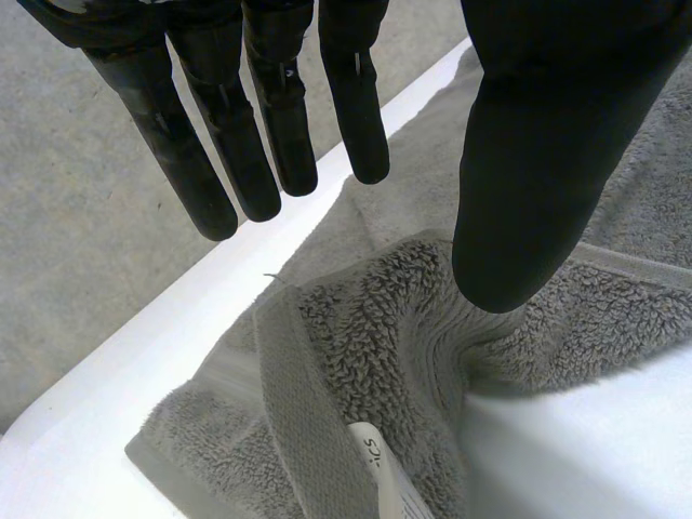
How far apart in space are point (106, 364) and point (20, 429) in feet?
0.434

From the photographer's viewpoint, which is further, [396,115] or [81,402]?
[396,115]

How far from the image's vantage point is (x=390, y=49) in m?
0.755

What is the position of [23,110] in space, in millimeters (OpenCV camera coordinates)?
(-404, -190, 525)

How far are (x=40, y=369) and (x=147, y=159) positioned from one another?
1.074 feet

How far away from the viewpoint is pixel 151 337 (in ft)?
1.744

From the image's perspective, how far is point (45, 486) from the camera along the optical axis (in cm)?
40.3

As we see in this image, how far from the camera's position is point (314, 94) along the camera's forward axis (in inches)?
27.63

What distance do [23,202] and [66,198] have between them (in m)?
0.048

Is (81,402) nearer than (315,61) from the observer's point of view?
Yes

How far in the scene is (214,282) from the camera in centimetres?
56.5

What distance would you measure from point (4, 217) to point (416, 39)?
709 millimetres

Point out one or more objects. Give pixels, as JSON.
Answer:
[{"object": "white label", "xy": [382, 476]}]

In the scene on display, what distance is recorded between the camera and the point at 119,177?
0.588 m

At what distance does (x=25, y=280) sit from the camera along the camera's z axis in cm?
55.7

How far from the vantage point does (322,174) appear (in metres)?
0.647

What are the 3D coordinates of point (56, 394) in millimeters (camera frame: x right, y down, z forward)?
(-385, 174, 557)
